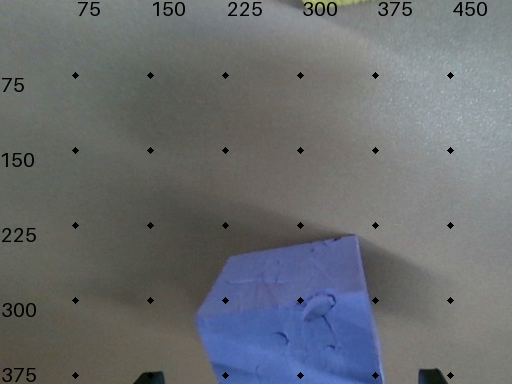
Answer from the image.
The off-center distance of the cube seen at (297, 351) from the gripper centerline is 2 mm to the right.
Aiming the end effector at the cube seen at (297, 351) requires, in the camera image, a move up.
